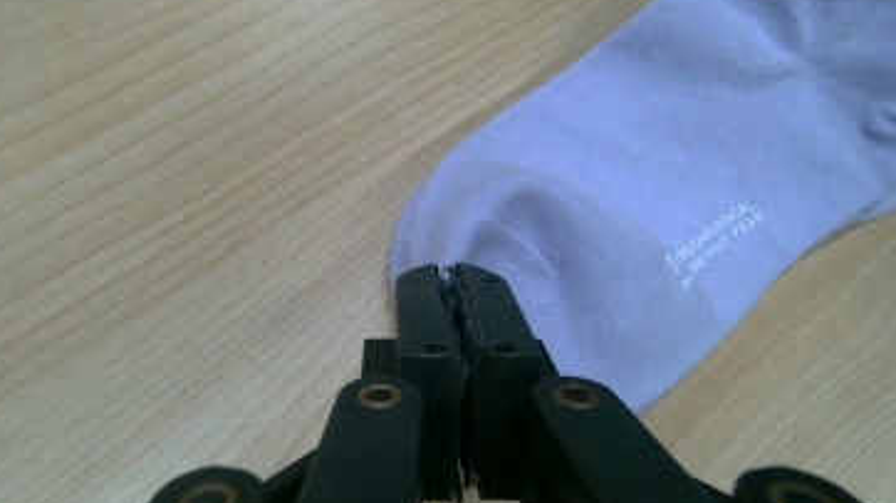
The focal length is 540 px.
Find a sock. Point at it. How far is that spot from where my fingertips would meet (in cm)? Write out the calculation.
Where the fingertips would meet: at (437, 316), depth ≈ 11.4 cm
Sock: at (652, 187), depth ≈ 14.3 cm
Forward = object depth − fingertip depth = 14.3 − 11.4 = 2.9 cm
Right of the fingertips ≈ 6.0 cm
Down from the fingertips ≈ -3.2 cm
Distance = √(forward² + right² + down²) = √(2.9² + 6.0² + (-3.2)²) = 7.4 cm
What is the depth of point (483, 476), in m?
0.08
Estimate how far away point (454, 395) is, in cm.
7.8
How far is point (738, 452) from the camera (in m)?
0.13
